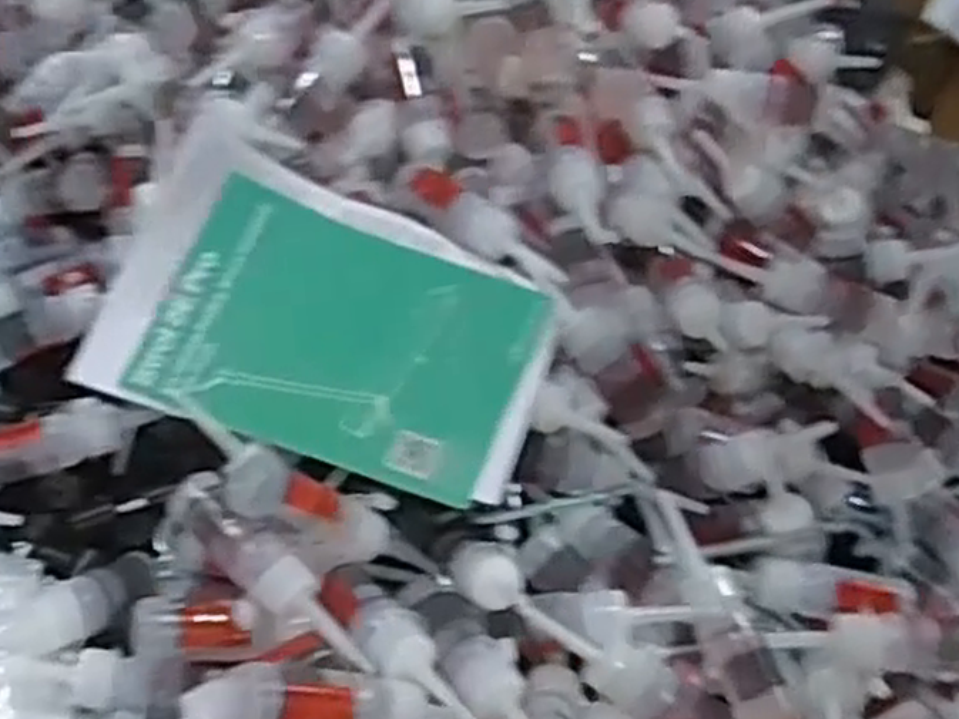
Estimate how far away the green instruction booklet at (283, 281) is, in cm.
54.9
